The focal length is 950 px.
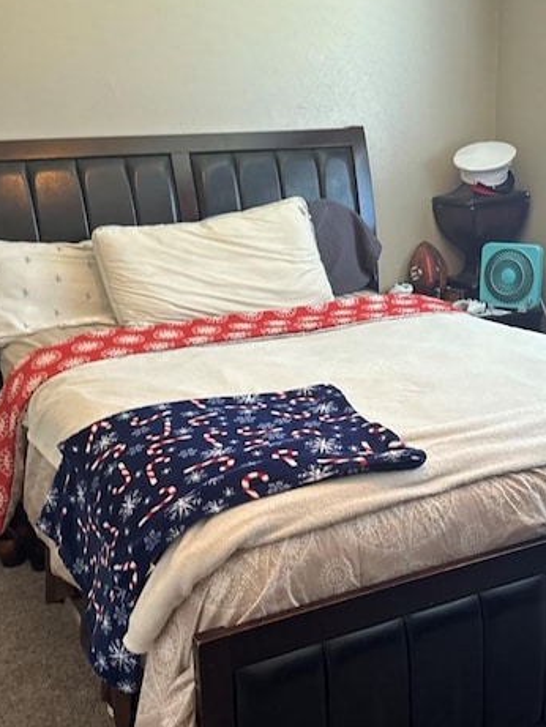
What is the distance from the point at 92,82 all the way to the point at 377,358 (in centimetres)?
159

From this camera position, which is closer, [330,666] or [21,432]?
[330,666]

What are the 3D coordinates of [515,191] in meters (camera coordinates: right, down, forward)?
(1.03, -0.73, 4.02)

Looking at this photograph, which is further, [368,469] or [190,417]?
[190,417]

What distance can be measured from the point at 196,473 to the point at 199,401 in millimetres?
480

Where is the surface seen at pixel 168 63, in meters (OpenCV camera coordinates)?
(-0.38, -1.10, 3.59)

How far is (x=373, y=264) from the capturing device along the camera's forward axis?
12.3 ft

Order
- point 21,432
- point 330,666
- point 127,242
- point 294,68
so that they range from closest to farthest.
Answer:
point 330,666 → point 21,432 → point 127,242 → point 294,68

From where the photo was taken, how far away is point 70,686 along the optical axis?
241 centimetres

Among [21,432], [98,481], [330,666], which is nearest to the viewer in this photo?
[330,666]

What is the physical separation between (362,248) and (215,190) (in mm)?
598

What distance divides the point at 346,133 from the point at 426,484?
2374mm

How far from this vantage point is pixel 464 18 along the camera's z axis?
13.3ft

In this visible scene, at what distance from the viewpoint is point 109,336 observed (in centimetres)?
291

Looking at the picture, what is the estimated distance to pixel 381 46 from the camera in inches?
154

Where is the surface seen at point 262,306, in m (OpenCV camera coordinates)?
(-0.03, -0.19, 3.26)

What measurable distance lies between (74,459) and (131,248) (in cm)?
118

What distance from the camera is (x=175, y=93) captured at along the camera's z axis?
3620 mm

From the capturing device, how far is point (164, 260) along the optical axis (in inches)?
126

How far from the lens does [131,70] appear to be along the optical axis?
11.6ft

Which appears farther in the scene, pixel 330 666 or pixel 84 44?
pixel 84 44

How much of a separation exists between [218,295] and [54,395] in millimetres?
847

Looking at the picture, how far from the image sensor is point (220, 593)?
159 centimetres
